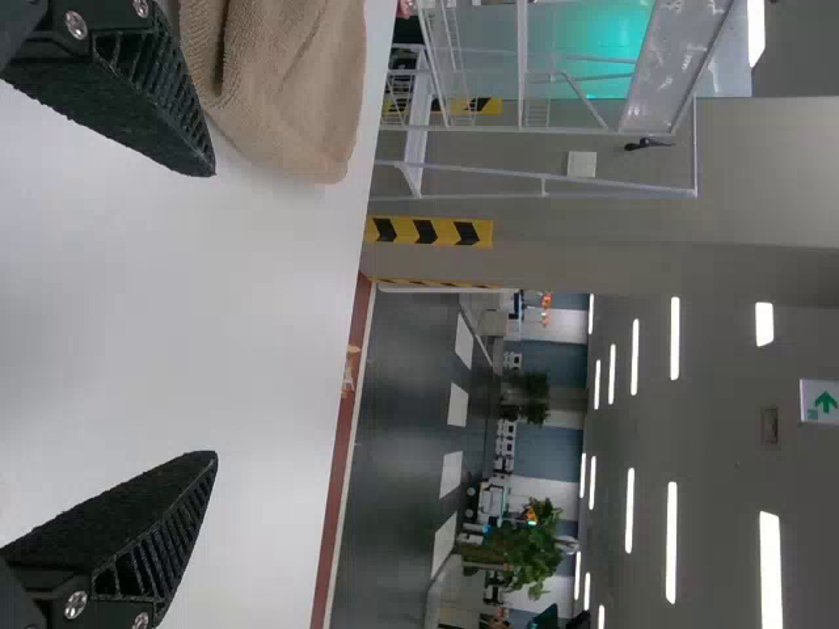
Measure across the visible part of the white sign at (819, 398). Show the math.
Actual size ~ 21.9 cm
Edge pixels: (819, 380), (819, 422)
Apparent size = 422 - 380 = 42 px
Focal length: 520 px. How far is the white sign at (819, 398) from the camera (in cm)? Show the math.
Distance from the camera = focal length * actual size / apparent size = 520 * 21.9 / 42 = 271.1 cm
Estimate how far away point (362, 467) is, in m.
3.296
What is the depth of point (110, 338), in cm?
25.8
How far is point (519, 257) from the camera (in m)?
2.455
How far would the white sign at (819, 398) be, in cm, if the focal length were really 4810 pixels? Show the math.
Distance from the camera = focal length * actual size / apparent size = 4810 * 21.9 / 42 = 2508.1 cm
